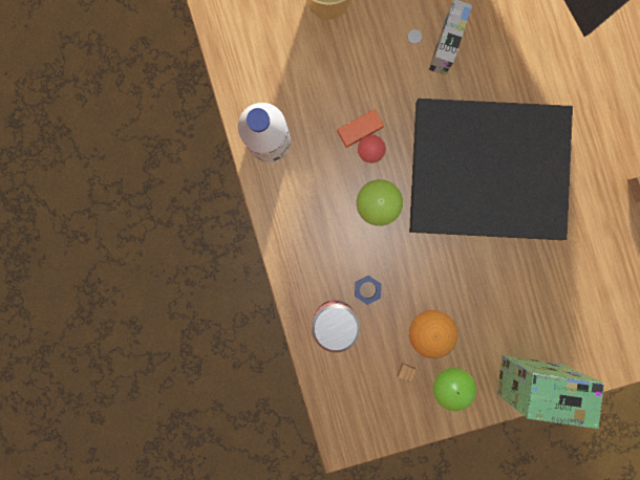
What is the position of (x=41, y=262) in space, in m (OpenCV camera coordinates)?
(-0.757, 0.061, 2.055)

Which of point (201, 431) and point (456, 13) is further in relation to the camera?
point (201, 431)

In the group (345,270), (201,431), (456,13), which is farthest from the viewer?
(201,431)

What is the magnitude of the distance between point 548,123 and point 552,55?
0.381 ft

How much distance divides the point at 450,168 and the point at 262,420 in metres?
1.143

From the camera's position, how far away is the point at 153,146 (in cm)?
205.8

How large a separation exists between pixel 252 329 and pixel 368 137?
1.033 meters

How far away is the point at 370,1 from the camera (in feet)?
3.825

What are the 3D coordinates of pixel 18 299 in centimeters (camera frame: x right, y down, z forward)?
(-81.9, 16.1, 205.3)

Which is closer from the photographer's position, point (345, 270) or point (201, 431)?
point (345, 270)

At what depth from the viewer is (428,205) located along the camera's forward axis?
1127mm

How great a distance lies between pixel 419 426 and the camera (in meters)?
1.152

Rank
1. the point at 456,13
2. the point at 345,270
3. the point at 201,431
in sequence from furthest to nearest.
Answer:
the point at 201,431 → the point at 345,270 → the point at 456,13

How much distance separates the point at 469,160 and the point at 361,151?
161mm

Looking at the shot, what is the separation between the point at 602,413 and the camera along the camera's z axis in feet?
6.663

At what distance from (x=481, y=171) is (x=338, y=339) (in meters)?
0.333

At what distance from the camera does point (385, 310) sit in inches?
45.51

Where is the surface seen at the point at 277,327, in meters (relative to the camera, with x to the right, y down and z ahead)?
(-0.115, 0.236, 2.045)

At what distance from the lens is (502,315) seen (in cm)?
115.4

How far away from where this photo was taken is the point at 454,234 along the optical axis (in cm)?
112.8

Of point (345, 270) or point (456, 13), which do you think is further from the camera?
point (345, 270)

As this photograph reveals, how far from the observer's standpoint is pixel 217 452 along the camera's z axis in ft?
6.690

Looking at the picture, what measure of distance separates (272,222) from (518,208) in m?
0.370
